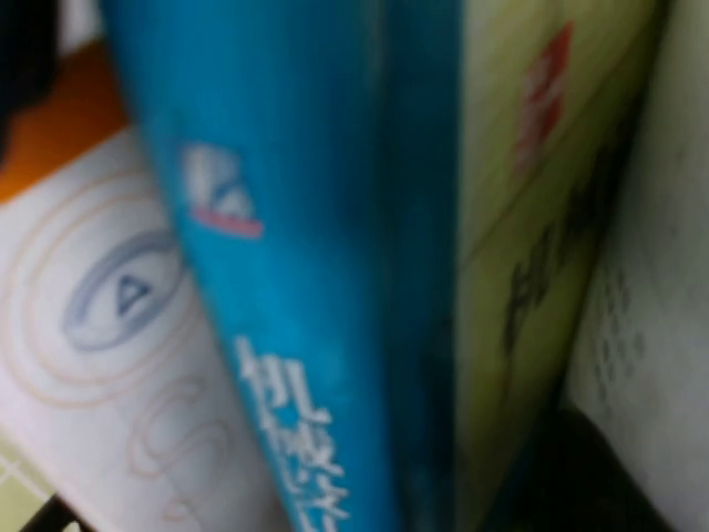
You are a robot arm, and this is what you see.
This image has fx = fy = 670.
Q1. distance camera the spot at (563, 435)
Report lengths in mm. Format: JSON
A1. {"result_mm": 101}

Q2. What's the range from the camera to the spot at (603, 476) (mm)? Format: JSON
A2. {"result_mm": 89}

